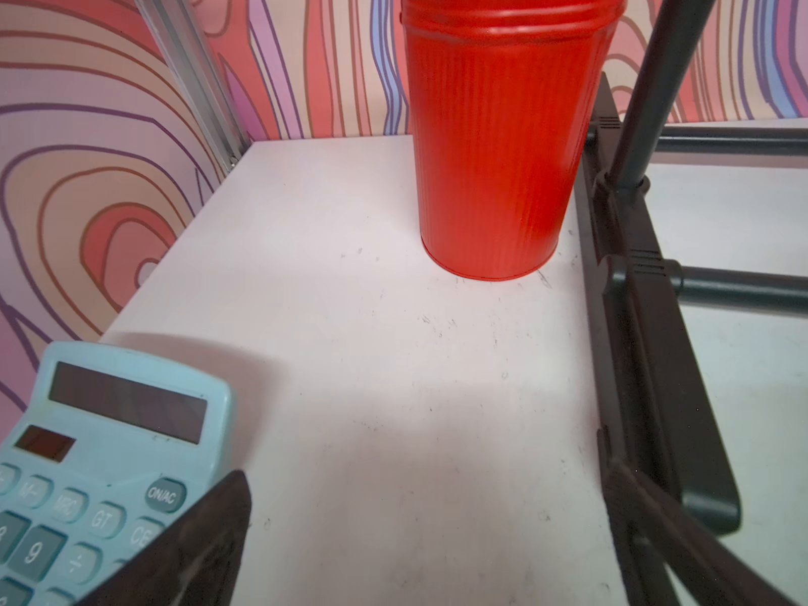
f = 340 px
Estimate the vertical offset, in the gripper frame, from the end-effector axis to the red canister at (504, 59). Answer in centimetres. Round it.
11 up
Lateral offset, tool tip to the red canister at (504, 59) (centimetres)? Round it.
4 to the right
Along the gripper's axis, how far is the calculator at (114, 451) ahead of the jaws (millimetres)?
46
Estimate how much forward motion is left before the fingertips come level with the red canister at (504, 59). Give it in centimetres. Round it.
11
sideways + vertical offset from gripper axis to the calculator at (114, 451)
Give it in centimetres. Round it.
14 to the left / 4 down
